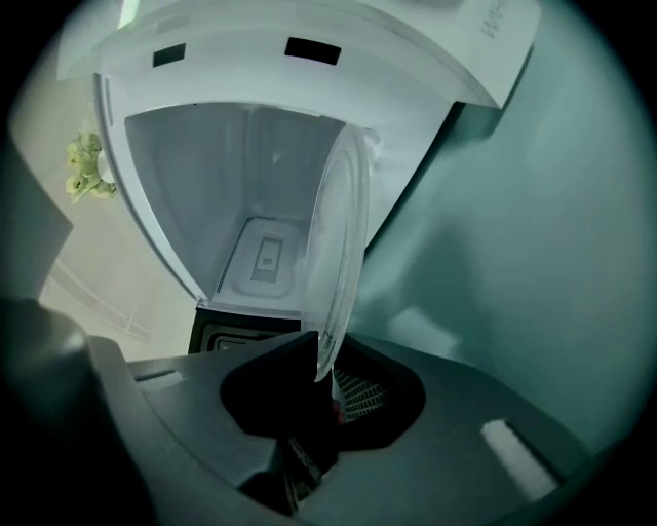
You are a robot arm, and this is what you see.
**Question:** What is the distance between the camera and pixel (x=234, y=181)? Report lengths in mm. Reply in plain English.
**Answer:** 262 mm.

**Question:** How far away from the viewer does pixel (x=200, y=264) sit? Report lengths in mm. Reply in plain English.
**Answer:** It's roughly 189 mm from the lens.

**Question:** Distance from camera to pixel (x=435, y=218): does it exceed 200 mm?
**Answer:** No

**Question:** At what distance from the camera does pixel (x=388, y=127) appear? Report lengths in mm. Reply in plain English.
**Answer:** The camera is 70 mm from pixel (x=388, y=127).

